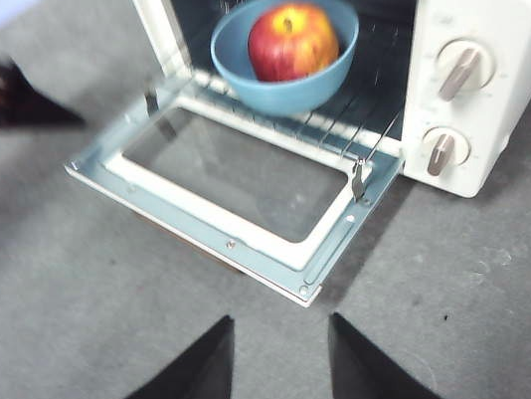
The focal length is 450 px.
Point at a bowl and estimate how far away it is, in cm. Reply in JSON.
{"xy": [292, 95], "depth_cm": 34.8}
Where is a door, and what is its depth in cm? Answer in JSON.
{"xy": [191, 218], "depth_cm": 37.8}
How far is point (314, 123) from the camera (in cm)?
43.6
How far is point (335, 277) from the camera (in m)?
0.39
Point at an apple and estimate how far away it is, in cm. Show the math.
Pixel: (294, 42)
Opposite edges: (250, 58), (331, 25)
Apparent span = sqrt((331 - 250)^2 + (58 - 25)^2) = 87 px
Physical span: about 6.9 cm
Depth = focal length * physical span / apparent span = 450 * 6.9 / 87 = 35.7 cm
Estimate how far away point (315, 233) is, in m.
0.37
